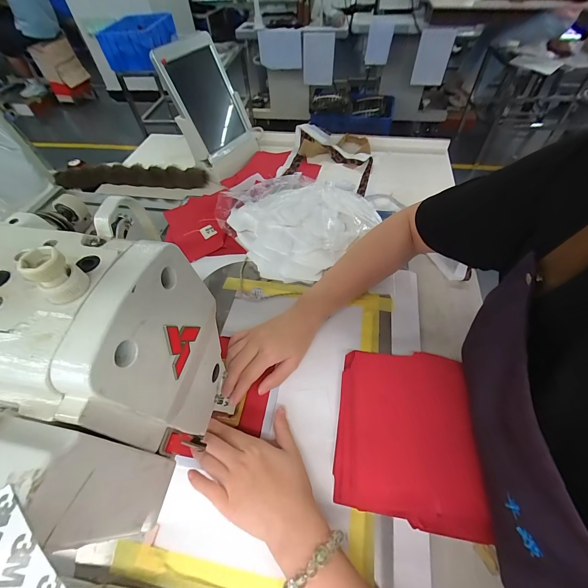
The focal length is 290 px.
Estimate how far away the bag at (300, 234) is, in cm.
52.0
